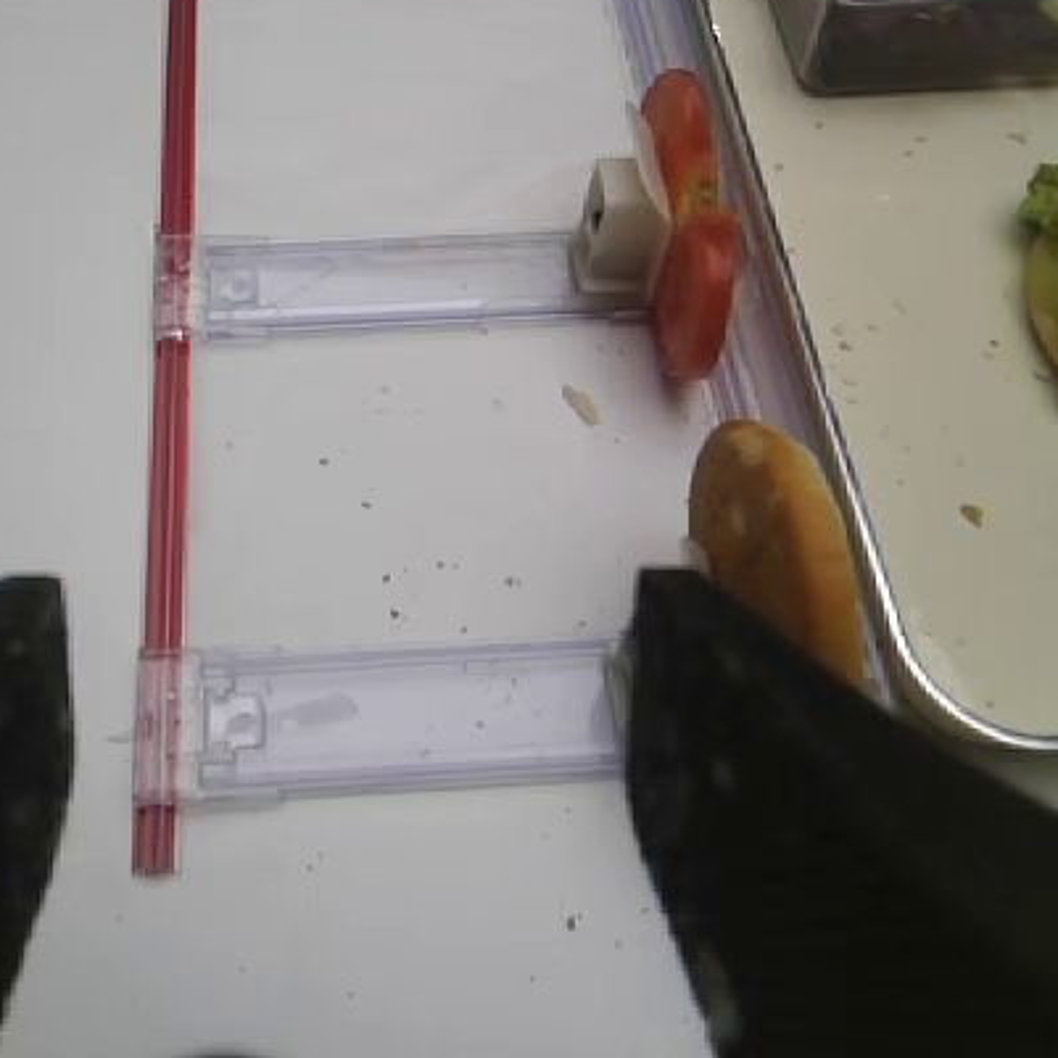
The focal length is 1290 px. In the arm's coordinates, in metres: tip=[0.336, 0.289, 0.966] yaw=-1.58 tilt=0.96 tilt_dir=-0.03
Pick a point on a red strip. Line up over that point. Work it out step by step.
Red strip: pixel (172, 360)
Going straight down, the gripper lands at: (317, 994)
Error right in the picture ≈ -0.045 m
Error up in the picture ≈ 0.175 m
Picture right, in the arm's axes = (cos(yaw), sin(yaw)) = (cos(-1.58), sin(-1.58)) = (-0.009, -1.000)
Picture up, in the arm's axes = (-sin(yaw), cos(yaw)) = (1.000, -0.009)
Move = error right × picture right + error up × picture up = -0.045 × (-0.009, -1.000) + 0.175 × (1.000, -0.009) = (0.175, 0.043) m
Goal = tip + move = (0.336, 0.289) + (0.175, 0.043) = (0.511, 0.332) m
Distance to move = √(0.175² + 0.043²) = 0.180 m
Lined up before the move (within 0.02 m)? 0.180 ≥ 0.02, so no
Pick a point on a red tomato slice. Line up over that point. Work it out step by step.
Red tomato slice: pixel (705, 246)
Going straight down, the gripper lands at: (317, 994)
Error right in the picture ≈ 0.103 m
Error up in the picture ≈ 0.173 m
Picture right, in the arm's axes = (cos(yaw), sin(yaw)) = (cos(-1.58), sin(-1.58)) = (-0.009, -1.000)
Picture up, in the arm's axes = (-sin(yaw), cos(yaw)) = (1.000, -0.009)
Move = error right × picture right + error up × picture up = 0.103 × (-0.009, -1.000) + 0.173 × (1.000, -0.009) = (0.172, -0.105) m
Goal = tip + move = (0.336, 0.289) + (0.172, -0.105) = (0.508, 0.184) m
Distance to move = √(0.172² + (-0.105)²) = 0.202 m
Lined up before the move (within 0.02 m)? 0.202 ≥ 0.02, so no
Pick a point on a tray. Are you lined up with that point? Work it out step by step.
Tray: pixel (1017, 563)
Going straight down, the gripper lands at: (317, 994)
Error right in the picture ≈ 0.189 m
Error up in the picture ≈ 0.104 m
Picture right, in the arm's axes = (cos(yaw), sin(yaw)) = (cos(-1.58), sin(-1.58)) = (-0.009, -1.000)
Picture up, in the arm's axes = (-sin(yaw), cos(yaw)) = (1.000, -0.009)
Move = error right × picture right + error up × picture up = 0.189 × (-0.009, -1.000) + 0.104 × (1.000, -0.009) = (0.102, -0.190) m
Goal = tip + move = (0.336, 0.289) + (0.102, -0.190) = (0.438, 0.099) m
Distance to move = √(0.102² + (-0.190)²) = 0.216 m
Lined up (within 0.02 m)? 0.216 ≥ 0.02, so no
